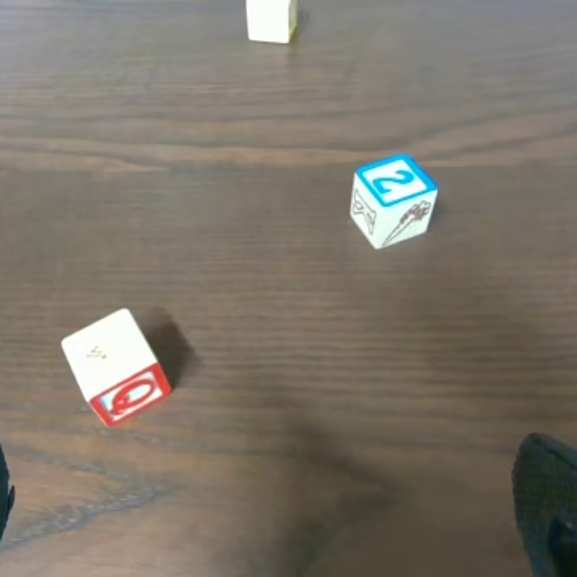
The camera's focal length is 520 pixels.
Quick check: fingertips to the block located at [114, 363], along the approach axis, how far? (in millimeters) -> ~101 millimeters
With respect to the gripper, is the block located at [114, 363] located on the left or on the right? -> left
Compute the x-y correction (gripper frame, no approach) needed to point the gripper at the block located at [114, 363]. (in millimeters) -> 55 millimeters to the left and 41 millimeters down
